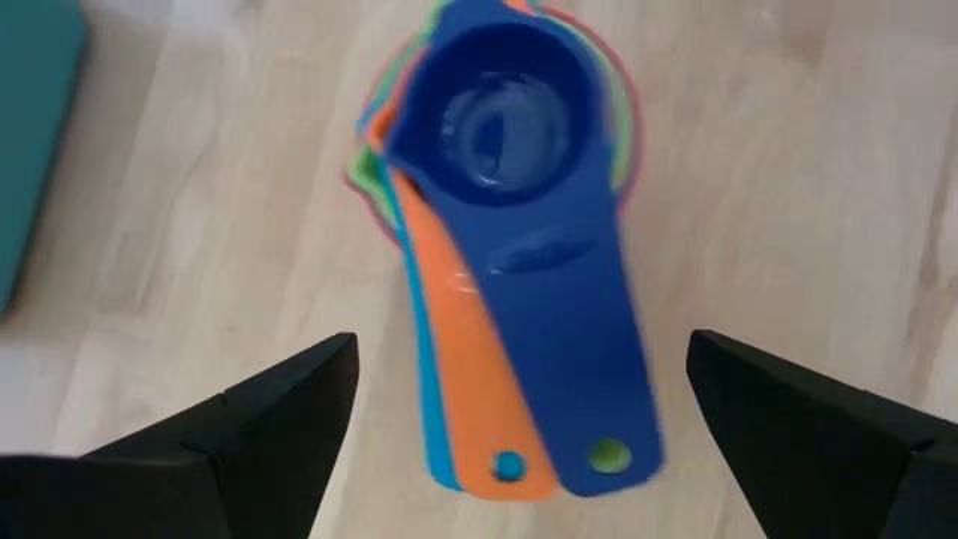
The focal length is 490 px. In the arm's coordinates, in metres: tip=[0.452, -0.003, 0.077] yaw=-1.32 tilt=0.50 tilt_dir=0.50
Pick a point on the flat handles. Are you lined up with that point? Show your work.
Flat handles: pixel (524, 376)
Spot straight below the gripper: (529, 357)
Error right in the picture ≈ -0.001 m
Error up in the picture ≈ -0.005 m
Picture right, in the arm's axes = (cos(yaw), sin(yaw)) = (cos(-1.32), sin(-1.32)) = (0.248, -0.969)
Picture up, in the arm's axes = (-sin(yaw), cos(yaw)) = (0.969, 0.248)
Move = error right · picture right + error up · picture up = -0.001 · (0.248, -0.969) + (-0.005) · (0.969, 0.248) = (-0.005, 0.000) m
Target = tip + move = (0.452, -0.003) + (-0.005, 0.000) = (0.447, -0.003) m
Distance to move = √((-0.005)² + 0.000²) = 0.005 m
Lined up (within 0.02 m)? 0.005 < 0.02, so yes
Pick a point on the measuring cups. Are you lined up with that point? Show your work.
Measuring cups: pixel (502, 135)
Spot straight below the gripper: (529, 357)
Error right in the picture ≈ -0.006 m
Error up in the picture ≈ 0.059 m
Picture right, in the arm's axes = (cos(yaw), sin(yaw)) = (cos(-1.32), sin(-1.32)) = (0.248, -0.969)
Picture up, in the arm's axes = (-sin(yaw), cos(yaw)) = (0.969, 0.248)
Move = error right · picture right + error up · picture up = -0.006 · (0.248, -0.969) + 0.059 · (0.969, 0.248) = (0.056, 0.020) m
Target = tip + move = (0.452, -0.003) + (0.056, 0.020) = (0.508, 0.017) m
Distance to move = √(0.056² + 0.020²) = 0.059 m
Lined up (within 0.02 m)? 0.059 ≥ 0.02, so no
